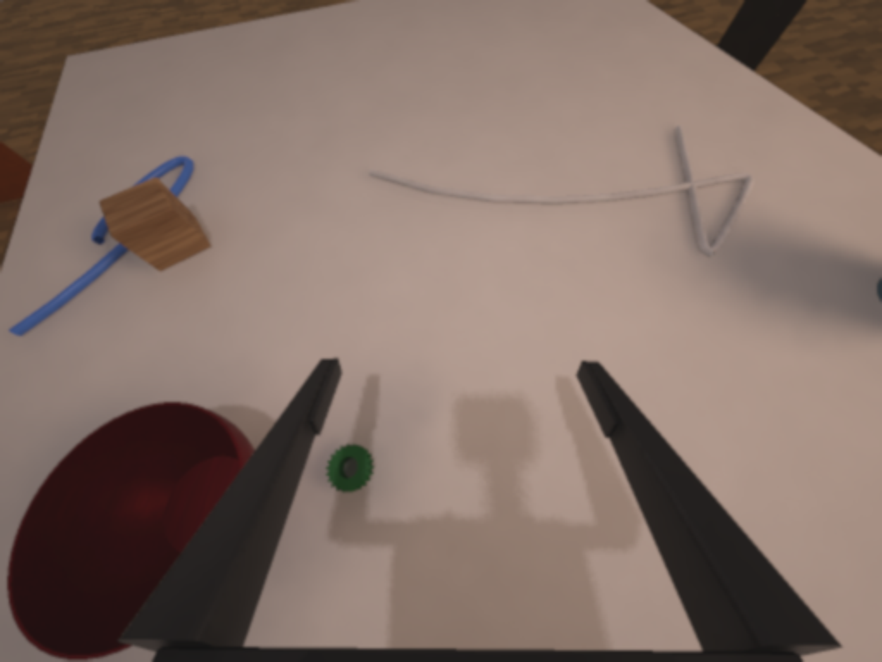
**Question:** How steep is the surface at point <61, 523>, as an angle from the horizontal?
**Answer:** 77°.

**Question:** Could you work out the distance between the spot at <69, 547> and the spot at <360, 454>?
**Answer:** 12.2cm.

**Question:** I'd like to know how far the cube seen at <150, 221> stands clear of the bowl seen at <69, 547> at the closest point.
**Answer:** 12.9cm.

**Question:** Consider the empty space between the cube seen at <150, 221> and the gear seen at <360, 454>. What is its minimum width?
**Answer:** 18.9cm.

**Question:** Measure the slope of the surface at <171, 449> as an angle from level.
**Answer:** 57°.

